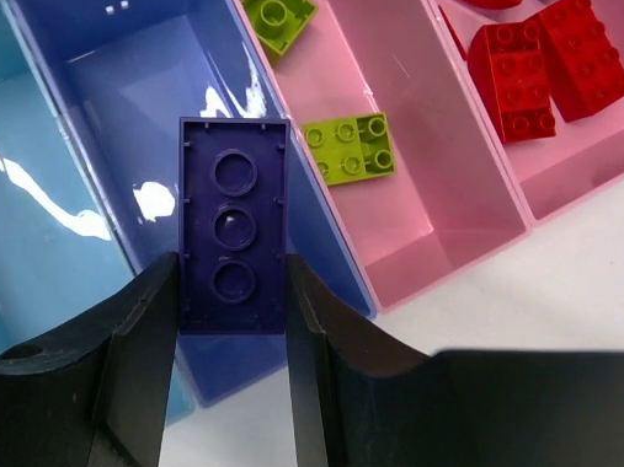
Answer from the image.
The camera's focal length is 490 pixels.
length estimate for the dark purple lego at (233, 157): 6 centimeters
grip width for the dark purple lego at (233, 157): 3 centimeters
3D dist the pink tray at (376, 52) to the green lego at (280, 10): 5 centimeters
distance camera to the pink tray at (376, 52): 24 centimeters
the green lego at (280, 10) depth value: 24 centimeters
